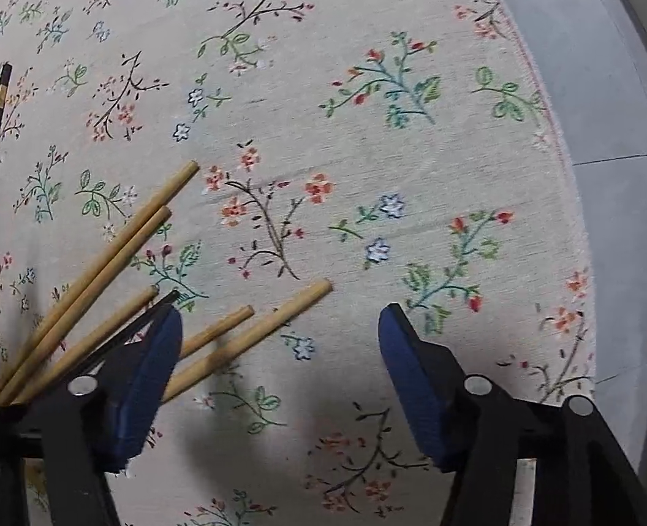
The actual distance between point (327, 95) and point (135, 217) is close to 0.102 m.
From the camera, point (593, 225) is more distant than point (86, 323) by 0.253 m.
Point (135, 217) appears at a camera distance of 0.157 m.
